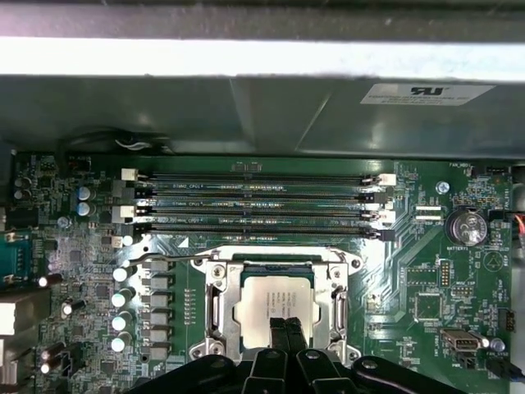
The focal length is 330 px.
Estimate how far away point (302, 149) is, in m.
0.178
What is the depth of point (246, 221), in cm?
19.4
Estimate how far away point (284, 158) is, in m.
0.194
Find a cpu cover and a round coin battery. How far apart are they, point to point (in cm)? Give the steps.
Cpu cover: at (215, 304), depth ≈ 19.0 cm
Round coin battery: at (467, 226), depth ≈ 19.0 cm
Offset in the image plane ≈ 15.5 cm
Depth offset = 19.0 - 19.0 = 0.0 cm
Straight-line distance = √(offset in the image plane² + depth offset²) = √(15.5² + 0.0²) = 15.5 cm
